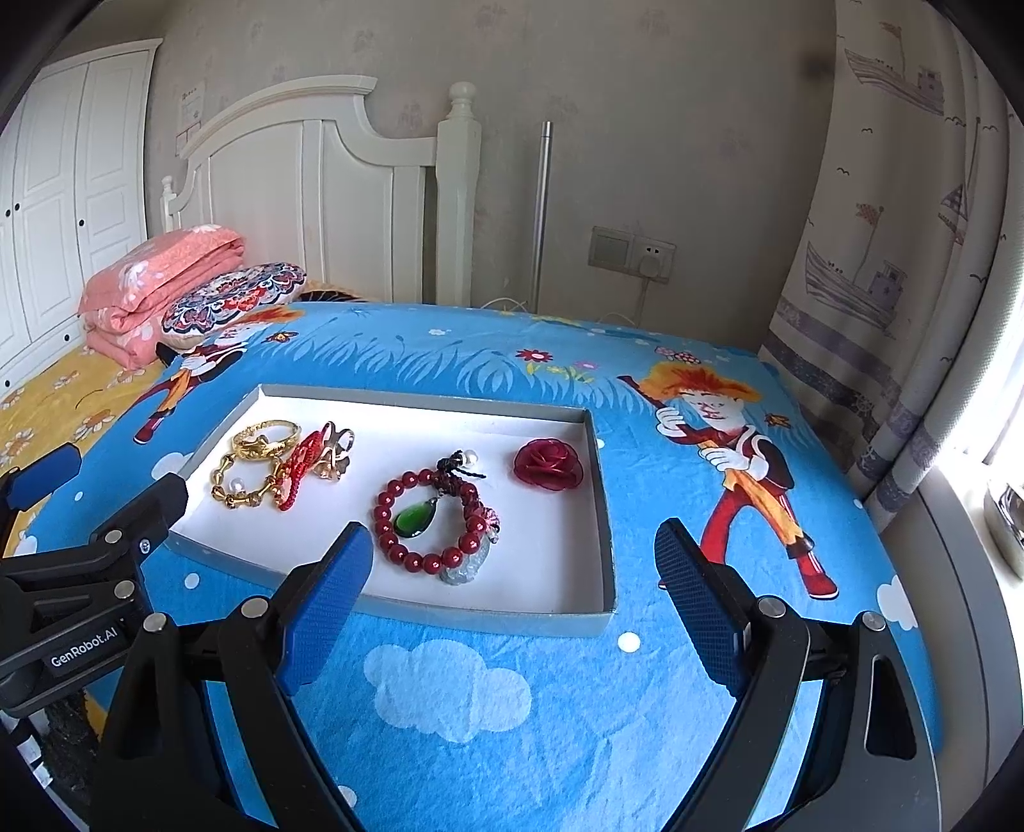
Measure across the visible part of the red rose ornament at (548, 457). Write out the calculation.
Actual size ≈ 3.6 cm
Edges: (548, 438), (548, 490)
Size in pixels = 490 − 438 = 52 px
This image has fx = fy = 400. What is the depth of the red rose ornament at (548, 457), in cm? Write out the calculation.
Depth = focal length × actual size ÷ size in pixels = 400 × 3.6 ÷ 52 = 27.7 cm
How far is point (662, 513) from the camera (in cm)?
26.5
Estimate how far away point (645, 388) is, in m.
0.408
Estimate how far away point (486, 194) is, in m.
0.771
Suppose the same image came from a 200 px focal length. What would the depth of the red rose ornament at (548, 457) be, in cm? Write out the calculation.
Depth = focal length × actual size ÷ size in pixels = 200 × 3.6 ÷ 52 = 13.8 cm
